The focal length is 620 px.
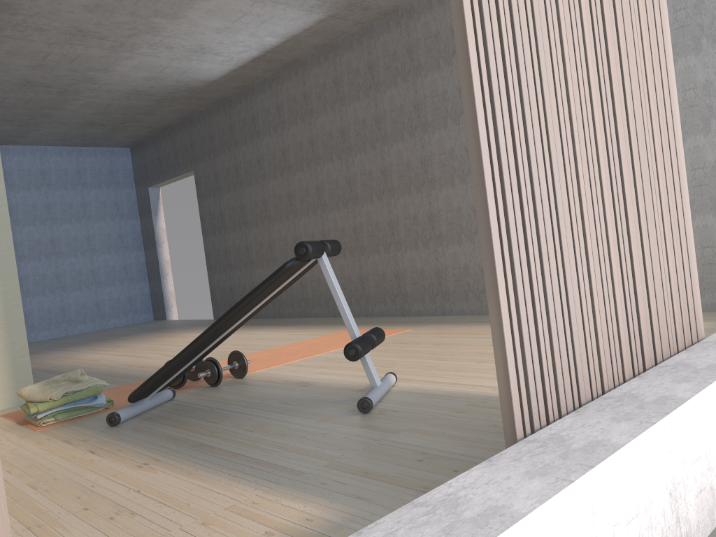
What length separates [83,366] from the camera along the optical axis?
528 centimetres

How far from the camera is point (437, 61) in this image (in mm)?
5286

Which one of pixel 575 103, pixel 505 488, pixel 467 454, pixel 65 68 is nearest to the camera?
pixel 505 488

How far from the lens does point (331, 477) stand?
1.89 metres

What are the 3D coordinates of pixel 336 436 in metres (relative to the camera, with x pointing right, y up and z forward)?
(-0.08, -0.63, 2.31)

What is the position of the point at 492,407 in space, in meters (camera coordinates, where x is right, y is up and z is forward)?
(0.53, -0.54, 2.43)

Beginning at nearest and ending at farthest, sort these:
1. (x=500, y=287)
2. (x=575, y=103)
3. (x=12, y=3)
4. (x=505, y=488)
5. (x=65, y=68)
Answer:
1. (x=505, y=488)
2. (x=500, y=287)
3. (x=575, y=103)
4. (x=12, y=3)
5. (x=65, y=68)

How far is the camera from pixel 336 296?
2.80 metres

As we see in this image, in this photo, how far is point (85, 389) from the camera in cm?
326

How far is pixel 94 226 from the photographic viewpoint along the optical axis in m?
9.38

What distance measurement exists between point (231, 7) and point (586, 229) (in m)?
4.35

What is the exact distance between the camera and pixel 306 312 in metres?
7.00

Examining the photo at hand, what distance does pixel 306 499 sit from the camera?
1.75 metres

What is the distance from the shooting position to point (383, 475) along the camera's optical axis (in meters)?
1.86

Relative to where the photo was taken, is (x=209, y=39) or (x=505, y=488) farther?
(x=209, y=39)

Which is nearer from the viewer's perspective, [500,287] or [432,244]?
[500,287]

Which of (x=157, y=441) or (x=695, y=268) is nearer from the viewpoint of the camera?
(x=695, y=268)

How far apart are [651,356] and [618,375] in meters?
0.21

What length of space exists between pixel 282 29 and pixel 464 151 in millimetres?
2035

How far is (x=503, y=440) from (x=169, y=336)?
5.53m

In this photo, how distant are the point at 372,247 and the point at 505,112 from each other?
4.81m

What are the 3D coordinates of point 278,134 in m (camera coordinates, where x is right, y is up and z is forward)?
(-0.90, 1.51, 7.01)

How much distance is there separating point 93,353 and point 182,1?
3.50m
